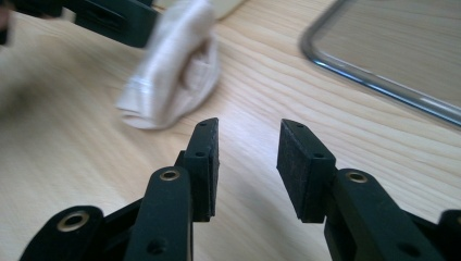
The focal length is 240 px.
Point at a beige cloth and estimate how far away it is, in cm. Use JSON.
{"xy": [172, 83], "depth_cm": 14.4}
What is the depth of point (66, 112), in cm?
18.0
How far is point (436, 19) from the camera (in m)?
0.189
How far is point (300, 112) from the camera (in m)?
0.156
